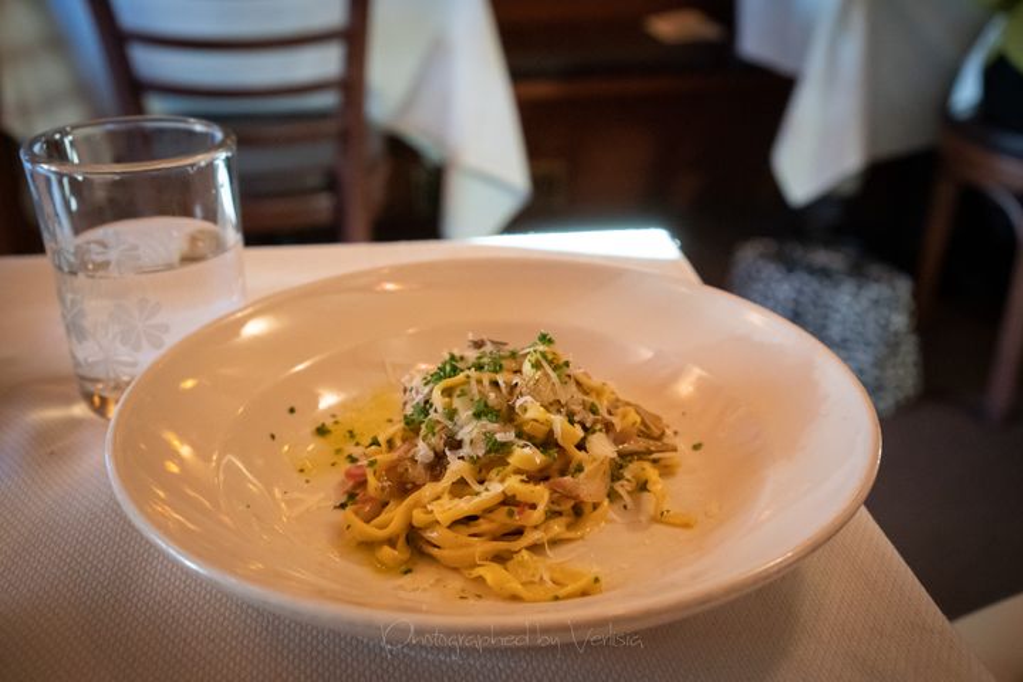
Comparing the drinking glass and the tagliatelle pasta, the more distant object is the drinking glass.
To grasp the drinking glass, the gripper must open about 8.0 cm.
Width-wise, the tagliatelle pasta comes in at 12.0 cm.
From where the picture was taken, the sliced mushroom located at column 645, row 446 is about 52.4 cm away.
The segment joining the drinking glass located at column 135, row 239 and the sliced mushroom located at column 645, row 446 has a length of 22.7 cm.
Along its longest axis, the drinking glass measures 12.1 cm.
